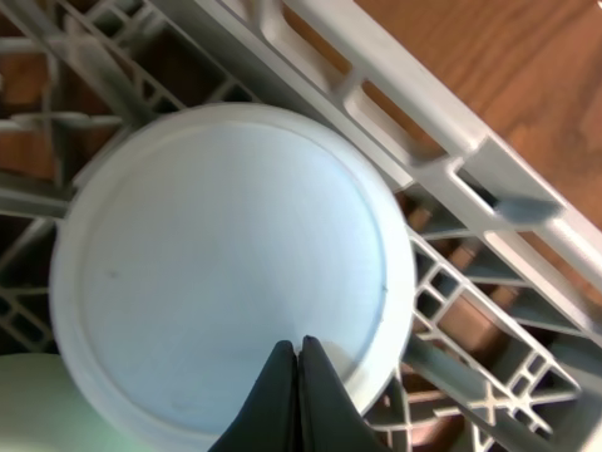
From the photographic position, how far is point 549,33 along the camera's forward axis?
0.233 meters

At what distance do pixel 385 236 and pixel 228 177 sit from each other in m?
0.048

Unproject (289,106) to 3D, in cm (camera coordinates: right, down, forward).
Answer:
(-0.5, -5.1, 17.3)

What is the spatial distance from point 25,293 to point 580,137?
295 mm

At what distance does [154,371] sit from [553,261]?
157mm

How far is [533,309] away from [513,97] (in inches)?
4.58

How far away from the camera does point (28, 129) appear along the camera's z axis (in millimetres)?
179

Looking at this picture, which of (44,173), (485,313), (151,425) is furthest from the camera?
(485,313)

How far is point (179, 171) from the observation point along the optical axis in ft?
0.360

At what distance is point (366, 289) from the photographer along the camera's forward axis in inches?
4.57

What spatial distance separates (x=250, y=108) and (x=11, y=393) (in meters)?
0.111

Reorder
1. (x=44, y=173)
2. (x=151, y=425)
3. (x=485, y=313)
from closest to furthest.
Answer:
(x=151, y=425), (x=44, y=173), (x=485, y=313)

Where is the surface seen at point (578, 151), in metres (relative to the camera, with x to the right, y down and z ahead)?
(0.157, -0.042, 0.232)

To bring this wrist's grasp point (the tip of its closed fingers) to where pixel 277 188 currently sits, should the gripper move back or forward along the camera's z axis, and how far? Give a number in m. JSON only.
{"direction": "forward", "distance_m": 0.019}

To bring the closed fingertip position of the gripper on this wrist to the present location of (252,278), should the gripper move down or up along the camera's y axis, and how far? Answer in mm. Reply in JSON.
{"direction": "up", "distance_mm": 20}

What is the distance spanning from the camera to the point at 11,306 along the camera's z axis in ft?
0.569

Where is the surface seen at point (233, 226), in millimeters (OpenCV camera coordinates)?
(-18, 0, 111)

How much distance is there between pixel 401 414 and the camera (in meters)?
0.189

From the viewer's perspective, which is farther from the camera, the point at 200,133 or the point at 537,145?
the point at 537,145

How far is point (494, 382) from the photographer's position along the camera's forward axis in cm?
20.3

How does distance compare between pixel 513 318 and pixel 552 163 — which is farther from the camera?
pixel 552 163

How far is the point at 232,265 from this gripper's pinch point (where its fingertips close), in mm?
32

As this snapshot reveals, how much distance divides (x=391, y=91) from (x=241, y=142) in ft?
0.151

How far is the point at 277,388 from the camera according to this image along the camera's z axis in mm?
68

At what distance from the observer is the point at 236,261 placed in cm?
11.1

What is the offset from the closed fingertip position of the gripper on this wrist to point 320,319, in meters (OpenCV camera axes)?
(0.008, -0.009, 0.018)

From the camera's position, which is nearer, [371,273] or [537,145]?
[371,273]
